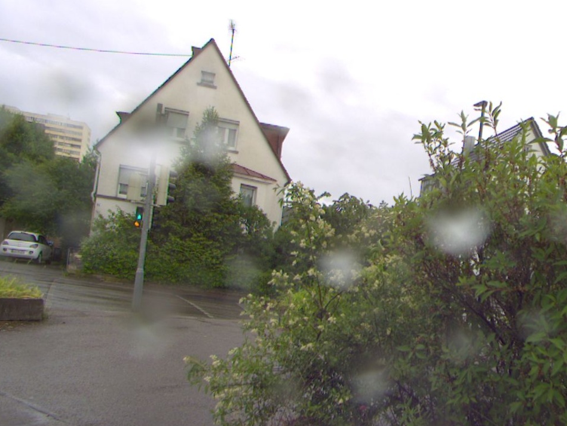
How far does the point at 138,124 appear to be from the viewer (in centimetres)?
2868

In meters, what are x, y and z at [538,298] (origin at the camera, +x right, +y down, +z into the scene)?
(0.92, 0.29, 2.00)

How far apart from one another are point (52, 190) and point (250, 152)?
1034 cm

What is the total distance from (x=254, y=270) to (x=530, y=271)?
2376cm

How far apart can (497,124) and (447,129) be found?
0.78 ft

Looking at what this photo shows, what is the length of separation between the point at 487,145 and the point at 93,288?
19.7 m

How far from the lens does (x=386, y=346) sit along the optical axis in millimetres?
3152

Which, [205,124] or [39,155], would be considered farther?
[39,155]

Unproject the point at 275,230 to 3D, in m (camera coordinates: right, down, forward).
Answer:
(-0.32, 0.82, 28.98)

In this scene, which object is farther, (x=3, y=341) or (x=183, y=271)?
(x=183, y=271)

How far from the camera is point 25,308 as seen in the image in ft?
30.3

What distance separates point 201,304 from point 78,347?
41.6 ft

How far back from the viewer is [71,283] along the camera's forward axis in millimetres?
22533

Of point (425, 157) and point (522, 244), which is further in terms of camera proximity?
point (425, 157)

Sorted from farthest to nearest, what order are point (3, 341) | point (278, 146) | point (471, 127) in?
point (278, 146) → point (3, 341) → point (471, 127)

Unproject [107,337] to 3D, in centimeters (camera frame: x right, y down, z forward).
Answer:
(-238, 167, 861)

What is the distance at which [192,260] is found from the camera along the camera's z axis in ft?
82.6

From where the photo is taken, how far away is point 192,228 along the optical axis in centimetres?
2564

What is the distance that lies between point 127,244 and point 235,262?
14.1ft

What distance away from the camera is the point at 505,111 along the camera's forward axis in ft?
7.94

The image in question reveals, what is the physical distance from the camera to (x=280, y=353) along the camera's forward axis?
28.2ft

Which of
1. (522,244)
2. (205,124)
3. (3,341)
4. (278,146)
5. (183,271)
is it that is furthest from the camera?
(278,146)

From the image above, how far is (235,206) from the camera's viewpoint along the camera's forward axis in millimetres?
26524
